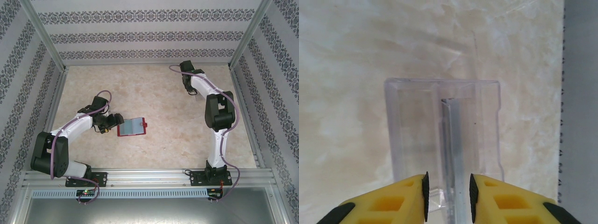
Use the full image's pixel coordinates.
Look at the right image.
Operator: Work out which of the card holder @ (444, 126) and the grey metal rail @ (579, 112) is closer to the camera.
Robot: the card holder
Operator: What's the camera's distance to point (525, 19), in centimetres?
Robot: approx. 24.2 centimetres
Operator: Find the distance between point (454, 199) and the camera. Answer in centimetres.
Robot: approx. 19.0 centimetres
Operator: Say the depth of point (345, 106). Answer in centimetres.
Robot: approx. 13.7 centimetres
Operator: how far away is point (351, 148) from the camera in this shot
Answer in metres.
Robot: approx. 0.140 metres
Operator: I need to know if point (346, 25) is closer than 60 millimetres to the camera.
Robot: nope
